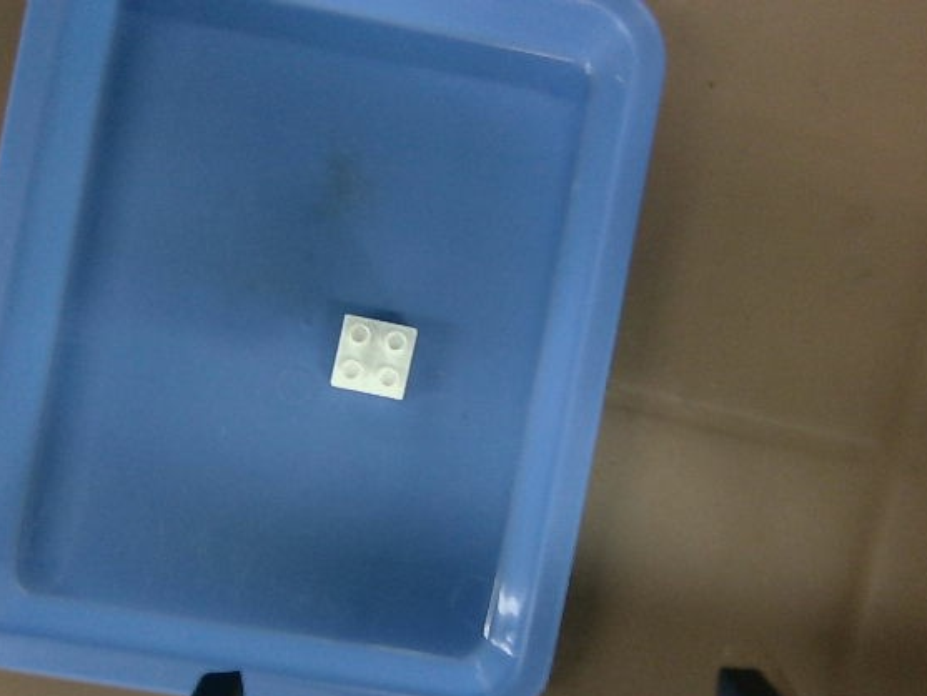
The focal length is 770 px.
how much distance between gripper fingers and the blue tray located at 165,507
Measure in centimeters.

23.2 cm

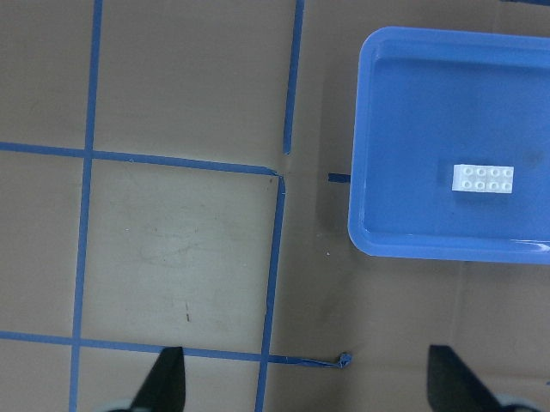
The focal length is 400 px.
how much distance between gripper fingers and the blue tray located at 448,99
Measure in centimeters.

43.3 cm

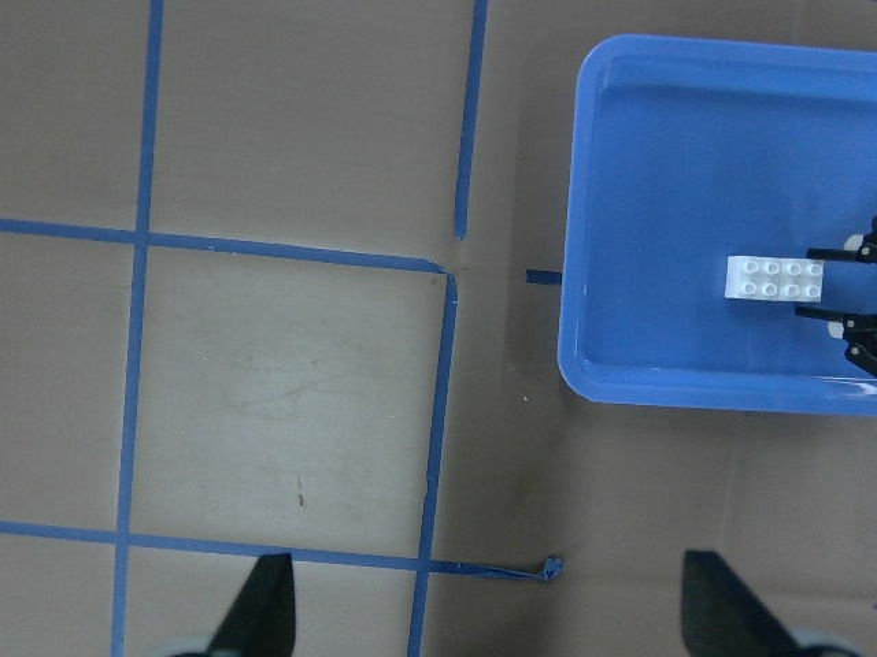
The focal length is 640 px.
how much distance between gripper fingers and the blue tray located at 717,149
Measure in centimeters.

43.2 cm

